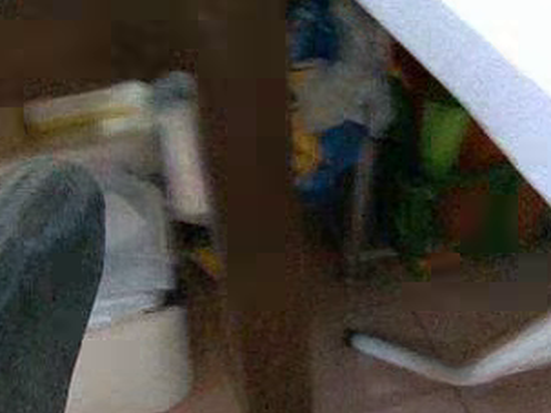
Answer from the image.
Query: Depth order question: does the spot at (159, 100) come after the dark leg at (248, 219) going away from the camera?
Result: Yep.
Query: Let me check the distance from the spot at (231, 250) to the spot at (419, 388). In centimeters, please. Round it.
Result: 53 cm.
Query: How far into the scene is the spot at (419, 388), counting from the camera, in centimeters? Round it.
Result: 97 cm.
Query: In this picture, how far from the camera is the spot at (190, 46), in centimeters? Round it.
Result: 42 cm.
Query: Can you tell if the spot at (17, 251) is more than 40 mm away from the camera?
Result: Yep.
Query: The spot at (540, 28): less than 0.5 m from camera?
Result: Yep.
